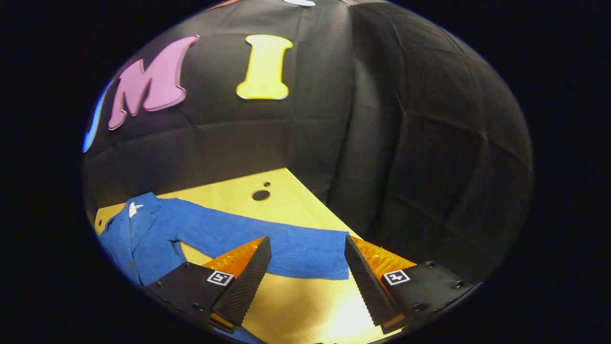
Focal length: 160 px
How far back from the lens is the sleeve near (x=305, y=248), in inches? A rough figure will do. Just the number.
10

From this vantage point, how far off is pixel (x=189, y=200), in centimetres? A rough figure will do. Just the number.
36

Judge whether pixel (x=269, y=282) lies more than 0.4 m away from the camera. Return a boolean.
false

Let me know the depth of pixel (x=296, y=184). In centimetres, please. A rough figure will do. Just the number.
50

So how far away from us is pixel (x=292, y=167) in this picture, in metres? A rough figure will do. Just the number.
0.64

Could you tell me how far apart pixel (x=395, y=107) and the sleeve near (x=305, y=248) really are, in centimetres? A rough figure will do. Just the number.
65

